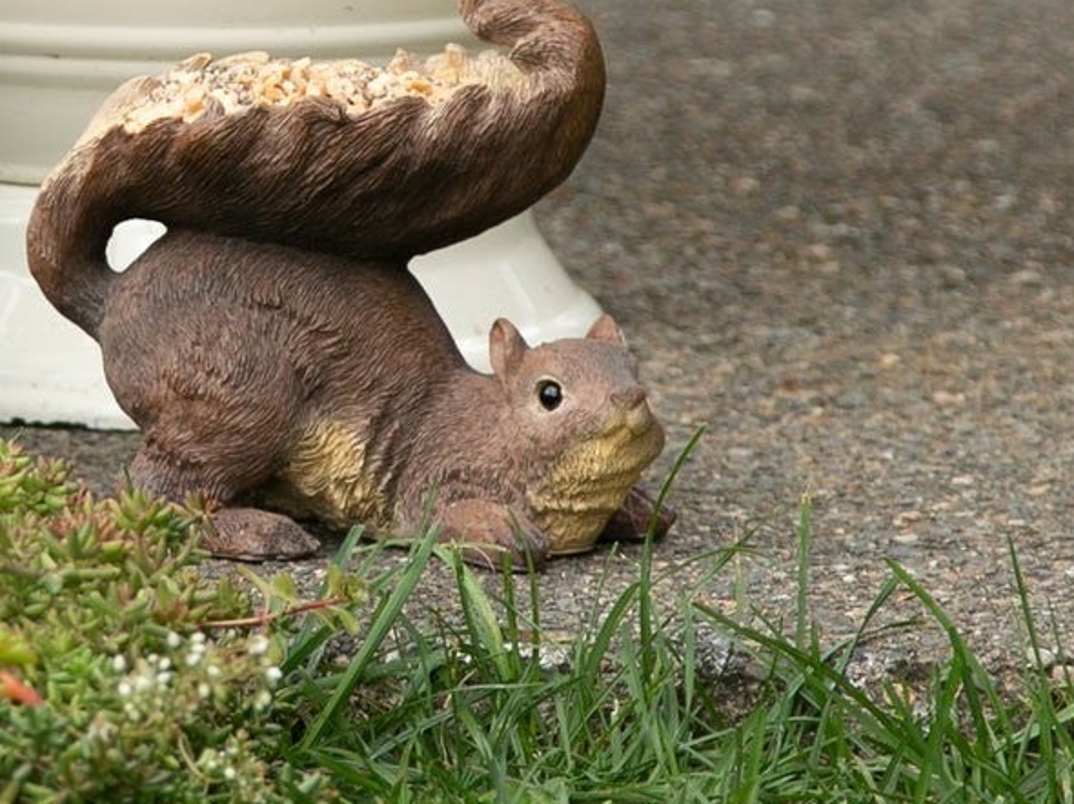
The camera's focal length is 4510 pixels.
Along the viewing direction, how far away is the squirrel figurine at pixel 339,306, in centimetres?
145.0 cm

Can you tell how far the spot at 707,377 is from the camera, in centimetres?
164.2 cm

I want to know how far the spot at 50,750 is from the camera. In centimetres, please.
123.6 cm

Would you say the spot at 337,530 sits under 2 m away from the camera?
yep

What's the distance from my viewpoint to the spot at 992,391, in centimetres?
162.0 cm

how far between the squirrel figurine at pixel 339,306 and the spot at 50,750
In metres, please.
0.255 m

